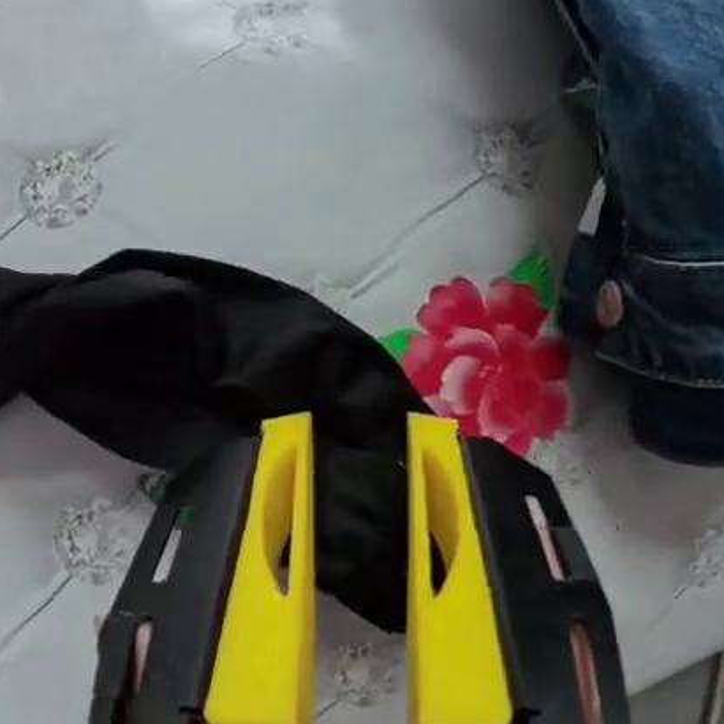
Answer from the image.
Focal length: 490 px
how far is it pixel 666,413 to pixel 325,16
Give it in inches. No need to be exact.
10 inches.
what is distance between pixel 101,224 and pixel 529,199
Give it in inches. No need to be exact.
8 inches.
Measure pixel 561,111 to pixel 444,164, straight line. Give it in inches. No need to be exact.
3 inches.
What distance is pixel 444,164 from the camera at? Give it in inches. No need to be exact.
9 inches.
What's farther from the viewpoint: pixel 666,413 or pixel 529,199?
Pixel 529,199.
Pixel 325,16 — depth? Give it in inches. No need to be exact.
9 inches.
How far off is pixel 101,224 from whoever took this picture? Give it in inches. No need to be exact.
7 inches.
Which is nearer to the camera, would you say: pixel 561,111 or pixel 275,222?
Pixel 275,222.
